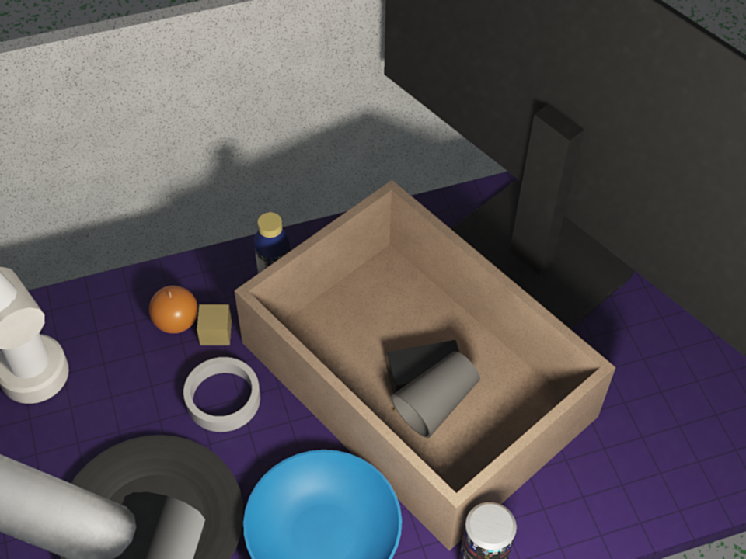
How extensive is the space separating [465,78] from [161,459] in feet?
1.98

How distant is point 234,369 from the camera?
57.47 inches

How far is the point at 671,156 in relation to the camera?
1251 millimetres

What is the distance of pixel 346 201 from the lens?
74.75 inches

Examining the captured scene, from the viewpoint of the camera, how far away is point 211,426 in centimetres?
141.4

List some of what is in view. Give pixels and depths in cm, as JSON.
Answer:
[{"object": "cup", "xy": [436, 394], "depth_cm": 136.0}]

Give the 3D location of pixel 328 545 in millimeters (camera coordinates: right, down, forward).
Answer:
(-52, 307, 1336)

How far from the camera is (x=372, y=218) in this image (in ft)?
4.93

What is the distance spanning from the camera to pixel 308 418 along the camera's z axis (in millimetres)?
1434

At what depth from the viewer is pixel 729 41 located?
2954mm

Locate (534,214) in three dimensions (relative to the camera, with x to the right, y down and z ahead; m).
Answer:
(0.205, -0.083, 1.474)

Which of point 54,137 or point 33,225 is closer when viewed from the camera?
point 54,137

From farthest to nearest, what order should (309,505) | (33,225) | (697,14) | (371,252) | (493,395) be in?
(697,14) > (33,225) > (371,252) > (493,395) > (309,505)

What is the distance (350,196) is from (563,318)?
0.51 meters

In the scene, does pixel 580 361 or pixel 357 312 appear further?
pixel 357 312

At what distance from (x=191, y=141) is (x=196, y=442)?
1.562 ft

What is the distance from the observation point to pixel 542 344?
1.42 metres

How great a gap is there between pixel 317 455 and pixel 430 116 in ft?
2.13
